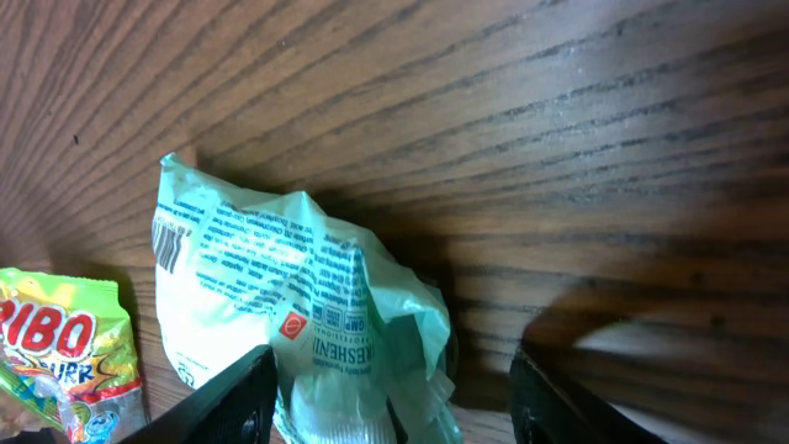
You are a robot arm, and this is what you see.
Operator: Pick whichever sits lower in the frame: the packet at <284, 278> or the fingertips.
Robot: the fingertips
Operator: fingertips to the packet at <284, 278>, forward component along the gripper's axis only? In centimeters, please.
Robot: 0.8 centimeters
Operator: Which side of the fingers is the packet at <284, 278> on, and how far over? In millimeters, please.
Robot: left: 25 millimeters
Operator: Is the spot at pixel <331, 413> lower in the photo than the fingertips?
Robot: yes
